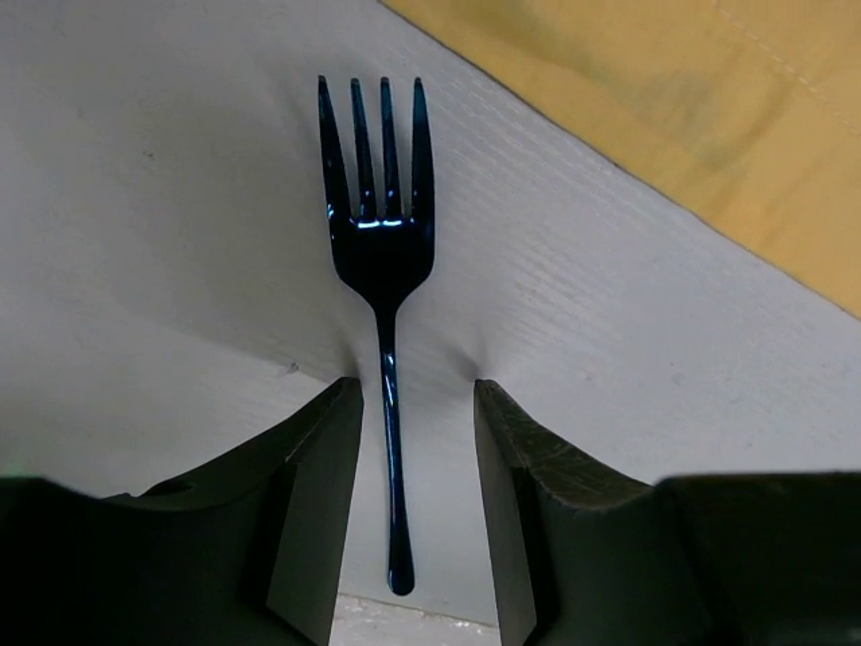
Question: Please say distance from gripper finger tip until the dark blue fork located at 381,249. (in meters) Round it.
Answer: Something like 0.04m.

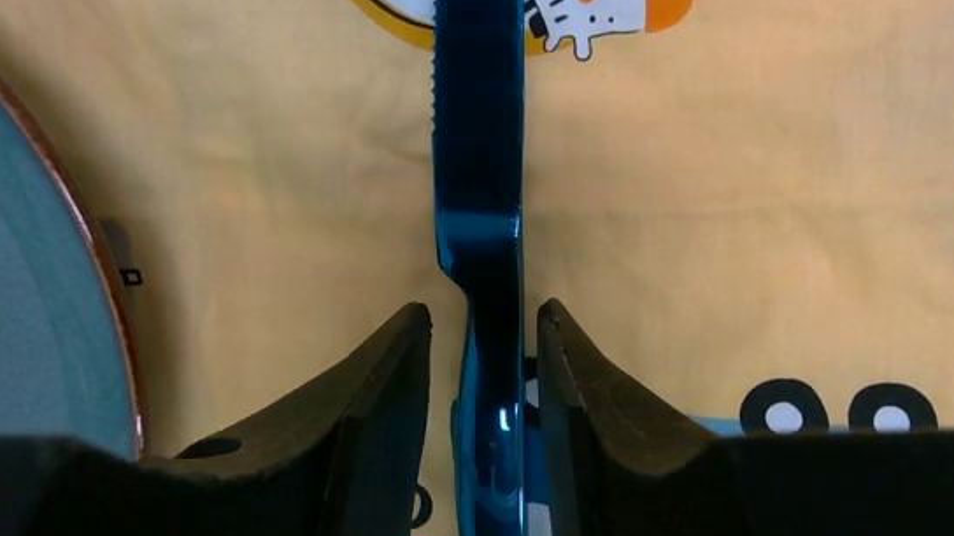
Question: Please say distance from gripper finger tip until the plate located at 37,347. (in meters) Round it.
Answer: Something like 0.11m.

